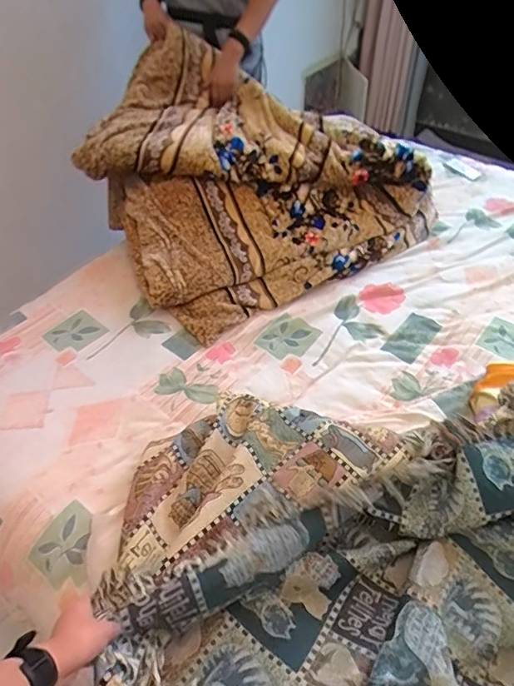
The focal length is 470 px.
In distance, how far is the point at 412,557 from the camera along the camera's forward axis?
2.451 feet

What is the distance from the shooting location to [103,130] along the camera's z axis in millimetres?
1232

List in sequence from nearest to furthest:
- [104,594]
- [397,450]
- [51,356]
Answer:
[104,594] → [397,450] → [51,356]

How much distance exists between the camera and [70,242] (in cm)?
143.9

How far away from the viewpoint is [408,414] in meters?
0.931

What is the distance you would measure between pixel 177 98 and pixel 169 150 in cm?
23.8

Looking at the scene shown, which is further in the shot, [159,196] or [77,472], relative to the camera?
[159,196]

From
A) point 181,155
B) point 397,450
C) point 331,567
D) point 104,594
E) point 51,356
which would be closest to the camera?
point 104,594

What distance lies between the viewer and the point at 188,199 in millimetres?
1252

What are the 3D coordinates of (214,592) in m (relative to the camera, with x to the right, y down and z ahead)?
(-0.057, 0.331, 0.629)

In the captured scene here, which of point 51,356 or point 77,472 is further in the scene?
point 51,356

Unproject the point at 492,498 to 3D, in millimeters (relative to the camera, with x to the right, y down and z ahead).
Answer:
(349, 230, 700)

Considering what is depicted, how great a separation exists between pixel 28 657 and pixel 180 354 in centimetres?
69.9

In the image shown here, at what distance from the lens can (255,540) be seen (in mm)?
661

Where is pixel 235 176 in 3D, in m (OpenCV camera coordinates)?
(-0.057, -0.445, 1.261)

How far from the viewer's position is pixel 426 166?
1.277 m

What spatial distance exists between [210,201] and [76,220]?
0.442 metres

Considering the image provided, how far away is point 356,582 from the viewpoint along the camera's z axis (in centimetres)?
72.4

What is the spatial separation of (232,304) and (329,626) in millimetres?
696

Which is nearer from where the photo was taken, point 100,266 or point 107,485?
point 107,485

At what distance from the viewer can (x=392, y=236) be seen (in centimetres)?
126.8

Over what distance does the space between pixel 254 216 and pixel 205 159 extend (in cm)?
19.6

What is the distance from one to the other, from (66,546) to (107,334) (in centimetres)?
48.9
